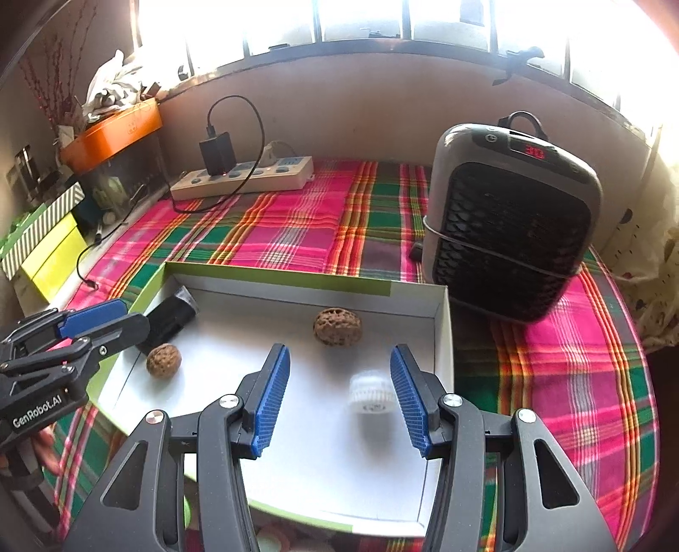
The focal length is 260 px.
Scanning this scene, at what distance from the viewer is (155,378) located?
0.162m

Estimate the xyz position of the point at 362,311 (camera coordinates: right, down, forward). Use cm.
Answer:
(1.8, 2.0, 19.3)

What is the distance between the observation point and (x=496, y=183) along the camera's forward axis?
116 millimetres

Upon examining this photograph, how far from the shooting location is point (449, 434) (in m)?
0.065

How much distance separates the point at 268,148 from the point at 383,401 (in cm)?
38.6

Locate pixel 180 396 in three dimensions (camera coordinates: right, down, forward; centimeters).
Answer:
(-11.5, 8.2, 15.4)

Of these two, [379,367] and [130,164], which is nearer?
[379,367]

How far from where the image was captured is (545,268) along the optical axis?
12.4 centimetres

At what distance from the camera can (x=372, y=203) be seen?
312 millimetres

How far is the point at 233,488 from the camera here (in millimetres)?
43

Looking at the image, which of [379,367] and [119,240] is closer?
[379,367]

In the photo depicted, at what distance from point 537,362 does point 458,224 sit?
0.400 ft

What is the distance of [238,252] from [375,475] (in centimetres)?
23.6

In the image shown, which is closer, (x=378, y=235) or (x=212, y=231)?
(x=378, y=235)

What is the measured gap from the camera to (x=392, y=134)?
0.371 metres

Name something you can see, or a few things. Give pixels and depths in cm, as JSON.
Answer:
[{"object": "small white ribbed cap", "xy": [369, 392], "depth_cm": 12.8}, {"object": "rougher walnut", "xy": [338, 327], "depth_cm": 15.7}, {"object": "shallow white box", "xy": [297, 446], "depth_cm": 13.2}]

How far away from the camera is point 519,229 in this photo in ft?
0.402

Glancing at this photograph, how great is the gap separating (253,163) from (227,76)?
0.656 feet
